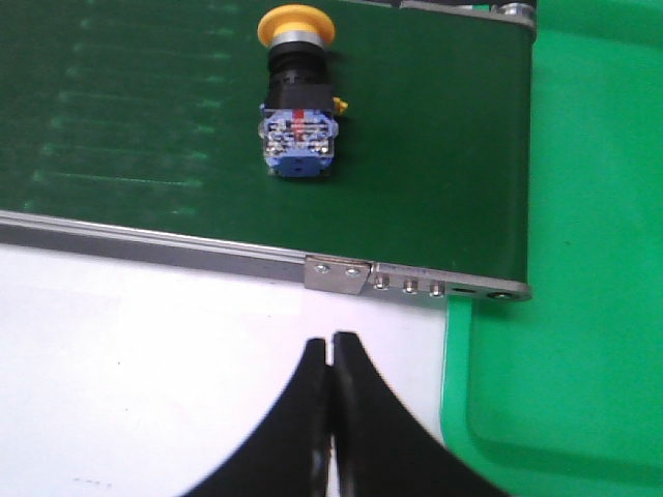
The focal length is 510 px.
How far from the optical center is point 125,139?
258 millimetres

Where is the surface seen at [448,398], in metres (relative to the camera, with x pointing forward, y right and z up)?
(0.271, 0.063, -0.086)

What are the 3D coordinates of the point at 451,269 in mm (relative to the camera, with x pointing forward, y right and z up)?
(250, 60, -16)

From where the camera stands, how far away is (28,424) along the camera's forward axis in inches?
11.08

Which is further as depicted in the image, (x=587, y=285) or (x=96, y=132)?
(x=587, y=285)

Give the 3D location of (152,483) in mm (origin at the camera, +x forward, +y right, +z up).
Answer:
(277, -94, -133)

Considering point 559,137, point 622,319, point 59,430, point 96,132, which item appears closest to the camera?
point 96,132

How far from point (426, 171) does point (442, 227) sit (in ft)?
0.102

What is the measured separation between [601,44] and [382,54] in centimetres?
19.4

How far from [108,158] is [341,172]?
11.6 cm

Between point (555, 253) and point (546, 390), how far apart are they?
0.278 feet

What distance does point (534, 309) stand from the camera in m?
0.314

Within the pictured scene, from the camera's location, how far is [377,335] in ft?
1.011

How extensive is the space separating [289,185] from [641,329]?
0.765 feet

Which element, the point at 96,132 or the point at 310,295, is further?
the point at 310,295

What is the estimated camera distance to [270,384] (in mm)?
296

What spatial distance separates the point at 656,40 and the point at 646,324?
0.670 ft

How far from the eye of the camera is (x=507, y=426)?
0.969ft

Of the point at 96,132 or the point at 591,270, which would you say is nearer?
the point at 96,132

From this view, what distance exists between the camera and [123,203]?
0.819 ft

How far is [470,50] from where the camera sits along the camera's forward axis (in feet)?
0.939

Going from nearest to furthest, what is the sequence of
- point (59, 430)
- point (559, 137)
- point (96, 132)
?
point (96, 132) → point (59, 430) → point (559, 137)

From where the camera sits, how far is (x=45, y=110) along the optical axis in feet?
0.849
